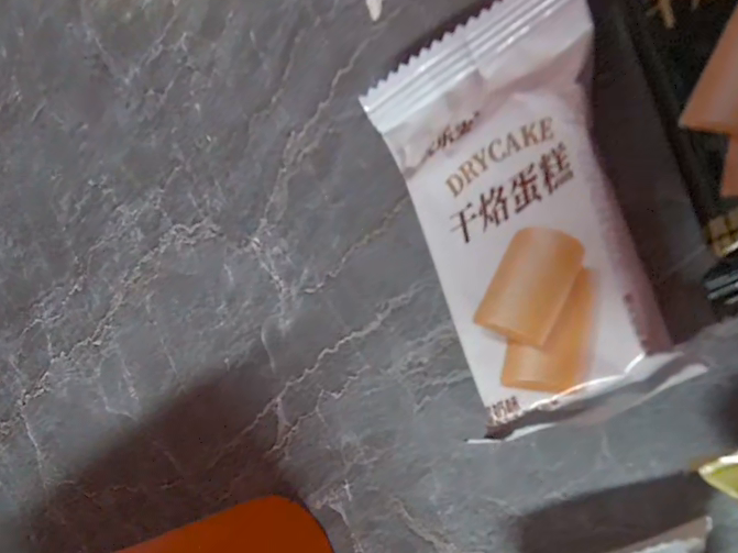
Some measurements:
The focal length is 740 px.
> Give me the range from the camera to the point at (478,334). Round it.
0.17 m, roughly.
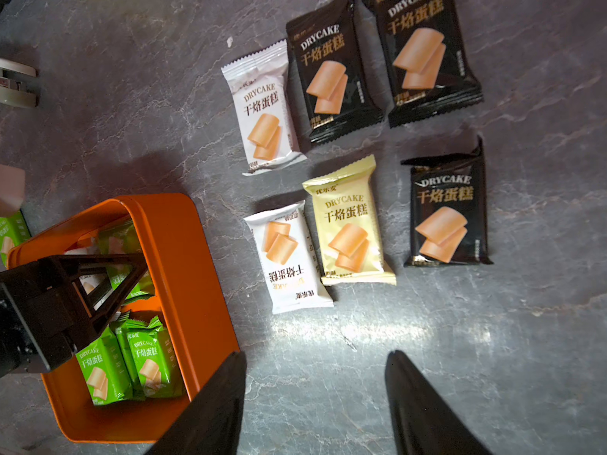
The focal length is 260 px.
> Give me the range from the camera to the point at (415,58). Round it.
0.15 m, roughly.
